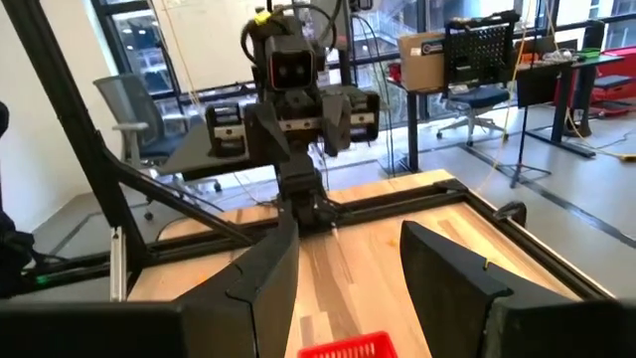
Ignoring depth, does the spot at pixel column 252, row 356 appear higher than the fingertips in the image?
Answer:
No.
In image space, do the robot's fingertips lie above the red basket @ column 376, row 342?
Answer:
Yes.
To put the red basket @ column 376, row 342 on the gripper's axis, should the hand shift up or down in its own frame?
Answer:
Move down.
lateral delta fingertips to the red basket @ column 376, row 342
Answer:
5.2 cm to the right, more or less.
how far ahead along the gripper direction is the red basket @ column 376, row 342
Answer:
20.0 cm from the fingertips.
